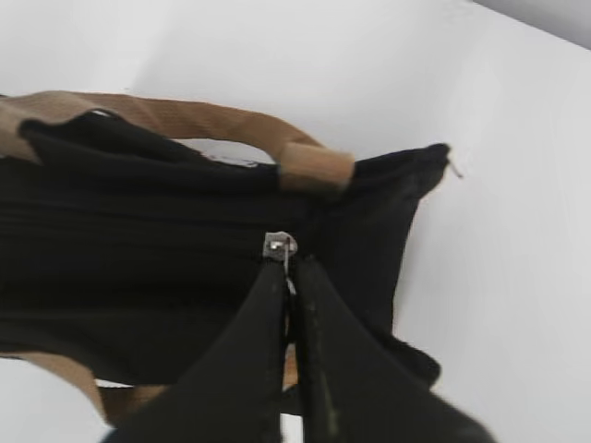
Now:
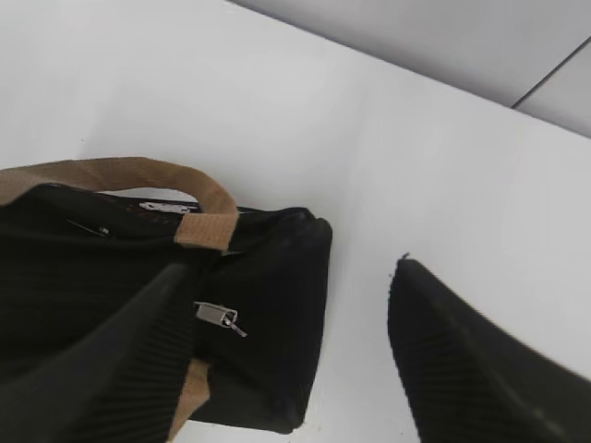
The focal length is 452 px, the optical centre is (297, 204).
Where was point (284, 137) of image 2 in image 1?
[348, 94]
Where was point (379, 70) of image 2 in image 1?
[465, 13]
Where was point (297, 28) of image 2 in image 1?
out of view
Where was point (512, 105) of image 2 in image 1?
out of view
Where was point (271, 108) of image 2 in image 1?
[332, 59]
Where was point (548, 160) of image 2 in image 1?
out of view
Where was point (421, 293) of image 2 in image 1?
on the gripper
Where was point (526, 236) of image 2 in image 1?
out of view
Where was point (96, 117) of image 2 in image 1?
[133, 68]
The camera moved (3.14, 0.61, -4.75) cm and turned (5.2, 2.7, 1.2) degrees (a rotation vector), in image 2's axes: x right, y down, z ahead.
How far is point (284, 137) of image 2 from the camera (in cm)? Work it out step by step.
In image 1: (348, 94)
Lens distortion: small
With the camera's turn undone = (348, 94) rotated by (-5.2, -2.7, -1.2) degrees = (324, 136)
Parallax in x = 324 - 284 = 40 px
Pixels from centre = 324 - 297 = 27 px
Depth = (focal length × move right - pixels from centre × move ahead) / parallax = (452 × 3.14 - 27 × (-4.75)) / 40 = (1419.28 - (-128.25)) / 40 = 1547.53 / 40 = 38.7 cm
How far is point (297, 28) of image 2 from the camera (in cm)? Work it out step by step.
In image 1: out of view, so can't triangulate
Depth by eye ≈ 42.4 cm
